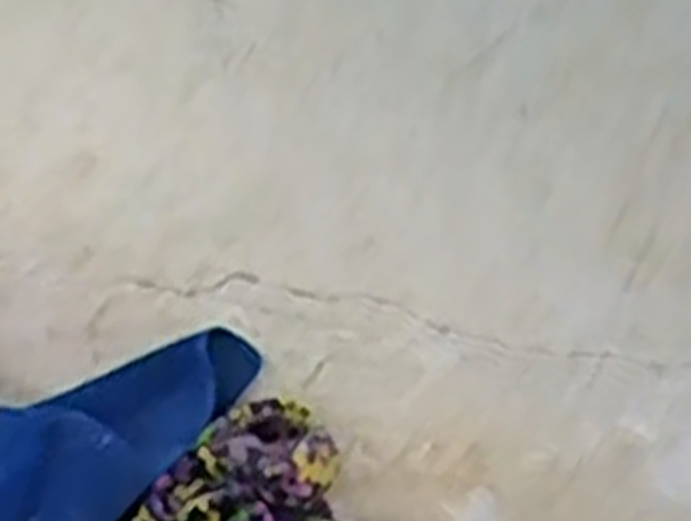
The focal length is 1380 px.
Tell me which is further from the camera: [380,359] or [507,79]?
[380,359]

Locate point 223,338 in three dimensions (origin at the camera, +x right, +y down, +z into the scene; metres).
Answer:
(-0.062, 0.040, 0.700)

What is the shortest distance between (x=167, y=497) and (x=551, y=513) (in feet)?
0.666

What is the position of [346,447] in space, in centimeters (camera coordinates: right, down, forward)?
(0.1, 9.8, 71.9)

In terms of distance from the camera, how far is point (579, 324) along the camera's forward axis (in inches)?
26.35

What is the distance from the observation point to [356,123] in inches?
25.74

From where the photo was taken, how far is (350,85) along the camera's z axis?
64.8 centimetres

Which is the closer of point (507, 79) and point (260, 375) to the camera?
point (507, 79)

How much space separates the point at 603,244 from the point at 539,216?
0.107 ft

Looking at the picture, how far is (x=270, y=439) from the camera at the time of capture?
677mm

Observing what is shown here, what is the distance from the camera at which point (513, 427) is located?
2.293 feet

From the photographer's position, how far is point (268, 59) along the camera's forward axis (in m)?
0.651

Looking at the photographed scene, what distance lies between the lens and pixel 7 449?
66.7 cm

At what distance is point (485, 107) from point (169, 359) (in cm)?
20.2

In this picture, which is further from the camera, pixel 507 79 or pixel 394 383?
pixel 394 383

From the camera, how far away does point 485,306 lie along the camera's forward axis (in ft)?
2.210

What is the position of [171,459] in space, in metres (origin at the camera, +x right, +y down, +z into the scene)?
(-0.084, 0.096, 0.662)

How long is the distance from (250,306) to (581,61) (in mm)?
206

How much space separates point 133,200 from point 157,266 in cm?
3.6

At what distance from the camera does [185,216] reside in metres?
0.686

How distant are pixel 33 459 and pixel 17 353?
0.262 feet
